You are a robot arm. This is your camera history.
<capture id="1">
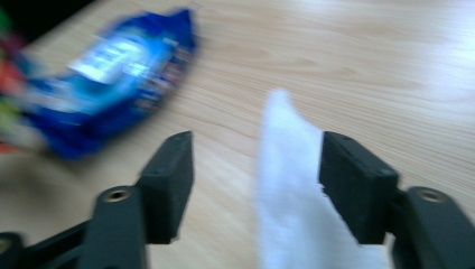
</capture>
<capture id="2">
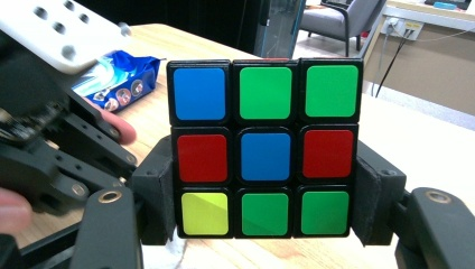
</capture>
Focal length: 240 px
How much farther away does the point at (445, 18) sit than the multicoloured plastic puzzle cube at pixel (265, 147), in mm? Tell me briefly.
By about 1025 mm.
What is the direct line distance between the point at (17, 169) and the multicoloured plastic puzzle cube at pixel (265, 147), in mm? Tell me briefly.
roughly 110 mm
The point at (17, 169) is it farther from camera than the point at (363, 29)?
no
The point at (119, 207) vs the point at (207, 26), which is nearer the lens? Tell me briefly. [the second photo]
The point at (119, 207) is closer to the camera.
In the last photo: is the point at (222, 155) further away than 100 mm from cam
no
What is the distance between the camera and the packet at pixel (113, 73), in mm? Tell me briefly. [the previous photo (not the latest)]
240 mm from the camera.
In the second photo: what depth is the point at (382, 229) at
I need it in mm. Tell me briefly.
72 mm.
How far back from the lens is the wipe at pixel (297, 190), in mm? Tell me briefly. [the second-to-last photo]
Approximately 158 mm.
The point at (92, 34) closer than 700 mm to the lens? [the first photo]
yes
